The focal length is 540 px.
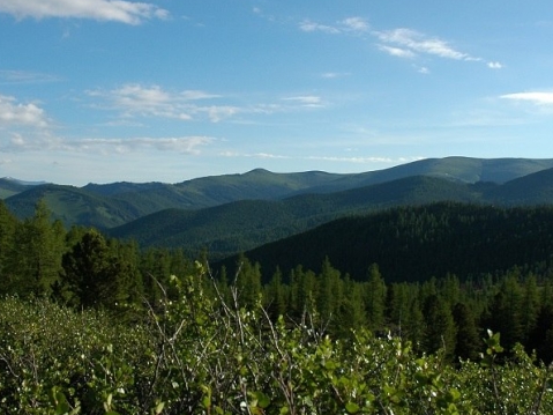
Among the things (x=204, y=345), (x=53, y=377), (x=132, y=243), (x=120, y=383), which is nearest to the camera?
(x=120, y=383)

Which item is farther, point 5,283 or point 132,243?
point 132,243

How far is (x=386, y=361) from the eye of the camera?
641 cm

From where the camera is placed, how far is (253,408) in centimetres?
311

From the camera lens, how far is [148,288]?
60.2 m

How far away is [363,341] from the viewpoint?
6.51 metres

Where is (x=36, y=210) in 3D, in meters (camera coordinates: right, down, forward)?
(-19.71, 0.31, 42.48)

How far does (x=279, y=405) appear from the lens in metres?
3.49

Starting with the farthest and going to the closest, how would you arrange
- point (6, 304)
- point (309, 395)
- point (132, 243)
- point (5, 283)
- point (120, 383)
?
1. point (132, 243)
2. point (5, 283)
3. point (6, 304)
4. point (120, 383)
5. point (309, 395)

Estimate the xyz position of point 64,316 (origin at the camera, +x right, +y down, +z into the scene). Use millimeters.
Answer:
(-7329, 3755, 18001)

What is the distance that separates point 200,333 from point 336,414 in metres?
3.10

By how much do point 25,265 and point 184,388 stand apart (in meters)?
39.8

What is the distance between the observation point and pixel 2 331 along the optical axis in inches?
527

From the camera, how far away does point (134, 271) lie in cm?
4356

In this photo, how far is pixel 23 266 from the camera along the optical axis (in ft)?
132

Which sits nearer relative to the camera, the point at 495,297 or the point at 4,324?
the point at 4,324

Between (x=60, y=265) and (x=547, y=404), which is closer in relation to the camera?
(x=547, y=404)

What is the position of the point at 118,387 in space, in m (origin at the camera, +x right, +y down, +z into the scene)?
(-1.29, 1.47, 4.30)

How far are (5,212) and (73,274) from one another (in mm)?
20232

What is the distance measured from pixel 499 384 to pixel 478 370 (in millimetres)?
1300

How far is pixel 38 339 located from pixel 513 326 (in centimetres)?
6547

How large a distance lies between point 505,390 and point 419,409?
7825 mm

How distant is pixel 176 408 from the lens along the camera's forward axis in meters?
4.99
